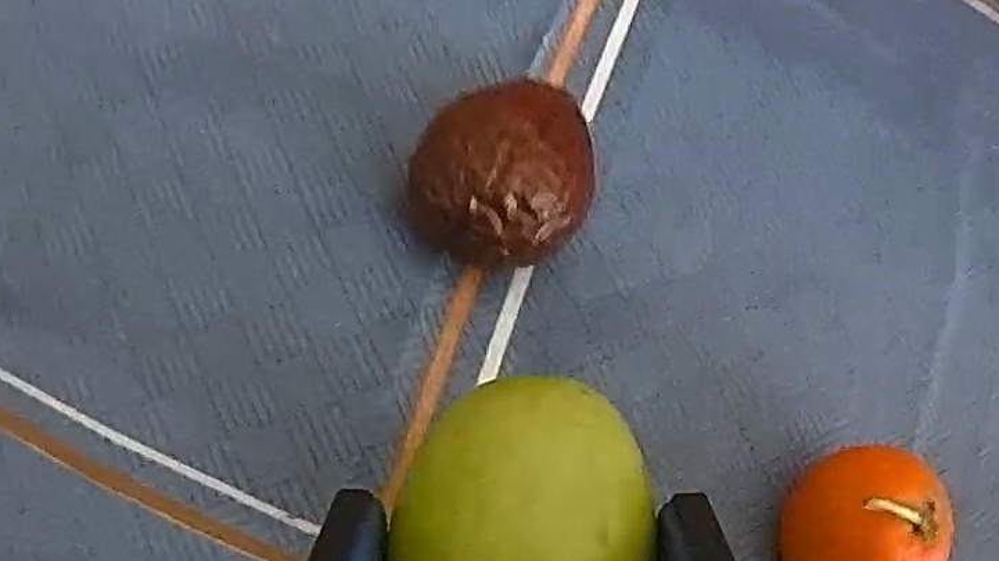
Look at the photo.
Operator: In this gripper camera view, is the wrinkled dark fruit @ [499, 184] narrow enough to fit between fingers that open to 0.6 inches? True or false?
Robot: false
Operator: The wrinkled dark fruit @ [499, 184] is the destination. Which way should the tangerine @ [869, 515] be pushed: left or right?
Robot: left
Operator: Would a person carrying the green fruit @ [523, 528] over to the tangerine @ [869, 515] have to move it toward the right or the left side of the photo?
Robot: right
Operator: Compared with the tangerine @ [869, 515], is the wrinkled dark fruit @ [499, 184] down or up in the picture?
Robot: up
